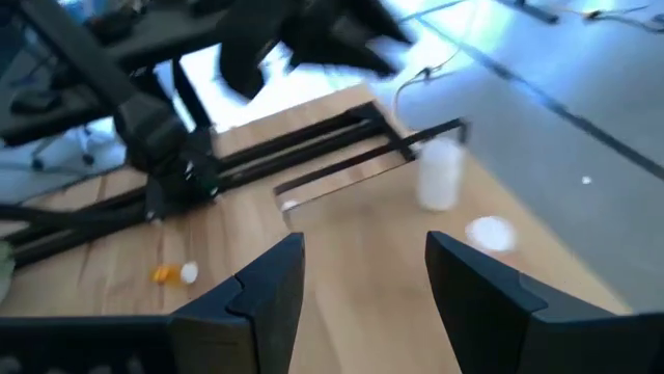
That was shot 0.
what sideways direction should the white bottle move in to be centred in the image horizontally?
Left.
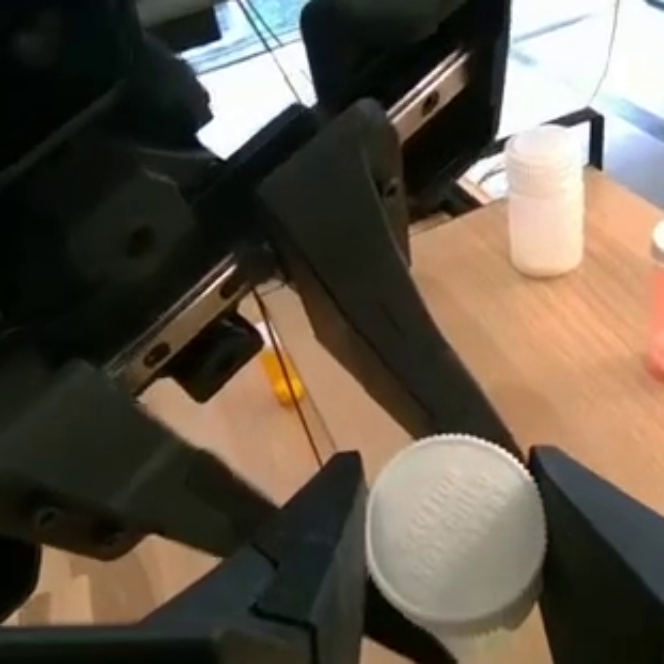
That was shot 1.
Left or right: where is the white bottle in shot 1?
Right.
